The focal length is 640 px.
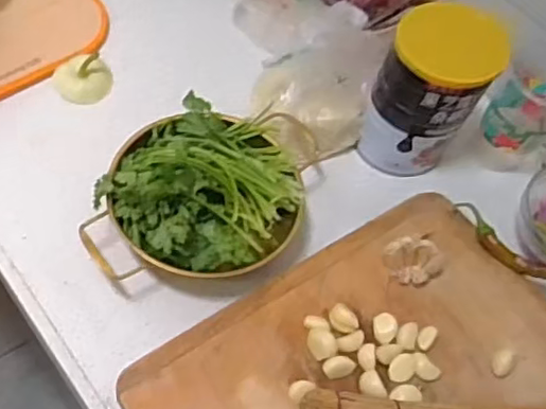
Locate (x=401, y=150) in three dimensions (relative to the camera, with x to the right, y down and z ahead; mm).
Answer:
(126, -50, 718)

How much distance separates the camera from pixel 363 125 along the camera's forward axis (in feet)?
2.40

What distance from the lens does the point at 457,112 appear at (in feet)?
2.25

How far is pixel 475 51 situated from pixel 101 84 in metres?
0.38

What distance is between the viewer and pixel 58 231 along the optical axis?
0.63m

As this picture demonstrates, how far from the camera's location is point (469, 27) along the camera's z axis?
633 millimetres

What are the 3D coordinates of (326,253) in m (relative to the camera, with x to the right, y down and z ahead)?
(0.048, 0.050, 0.646)

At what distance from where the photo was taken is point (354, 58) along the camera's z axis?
70.7cm

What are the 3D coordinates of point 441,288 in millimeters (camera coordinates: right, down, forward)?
(154, 83, 644)

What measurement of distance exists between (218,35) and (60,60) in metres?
0.25

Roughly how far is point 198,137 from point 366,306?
0.754 feet

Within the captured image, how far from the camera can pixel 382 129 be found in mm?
716

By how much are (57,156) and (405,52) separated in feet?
1.19

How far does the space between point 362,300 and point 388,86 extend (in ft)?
0.71

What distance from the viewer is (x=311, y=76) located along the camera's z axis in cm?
69.9

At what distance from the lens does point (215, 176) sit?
637mm

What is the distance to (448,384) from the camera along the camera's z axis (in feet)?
1.96

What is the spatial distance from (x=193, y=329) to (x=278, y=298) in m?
0.09
